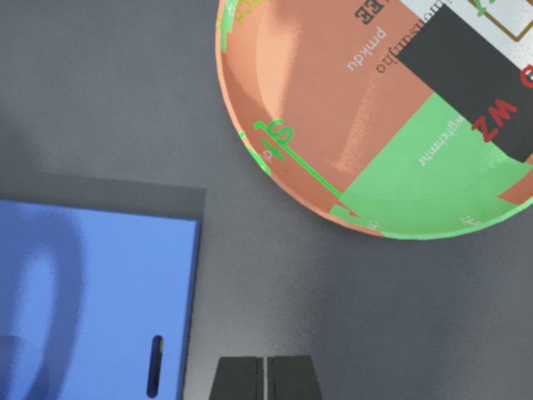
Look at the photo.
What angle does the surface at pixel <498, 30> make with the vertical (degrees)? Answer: 90
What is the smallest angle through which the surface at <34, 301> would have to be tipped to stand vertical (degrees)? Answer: 90
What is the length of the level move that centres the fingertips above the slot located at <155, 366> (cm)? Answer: 4
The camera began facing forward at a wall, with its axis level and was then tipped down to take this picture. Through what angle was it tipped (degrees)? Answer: 87
